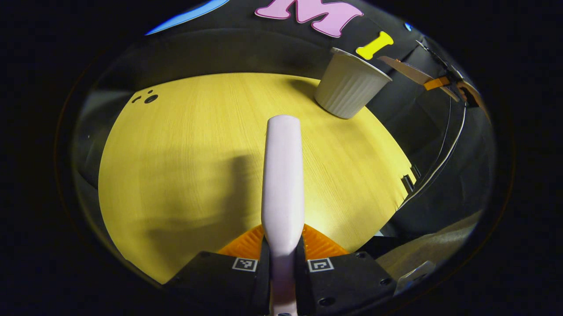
Tell me how far into the scene the ribbed bin located at column 350, row 86 sits, measured from the camera. I need it in centimetres. Roughly 31.3 cm.
Say the depth of pixel column 329, row 69. I need it in centimetres. Roughly 32.4 cm.
the depth at the desktop located at column 184, row 166? I need it in centimetres. Roughly 21.0 cm.
how far away is pixel column 212, row 95 from the camera in this shot
I need it in centimetres. Roughly 32.4 cm.
Straight-line distance, the ribbed bin located at column 350, row 86 to the desktop located at column 184, row 166? I need it in centimetres. Roughly 45.9 cm.
Determine the distance from pixel column 376, row 202 to the broom handle located at column 283, row 175. I need it in centimetres. Roughly 31.5 cm.
